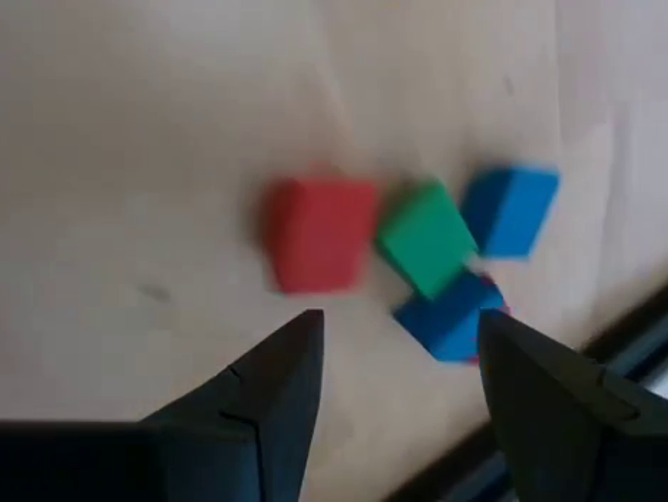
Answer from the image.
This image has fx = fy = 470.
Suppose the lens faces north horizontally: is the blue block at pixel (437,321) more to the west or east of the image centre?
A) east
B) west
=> A
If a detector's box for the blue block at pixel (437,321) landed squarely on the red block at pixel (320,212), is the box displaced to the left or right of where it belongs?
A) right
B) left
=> B
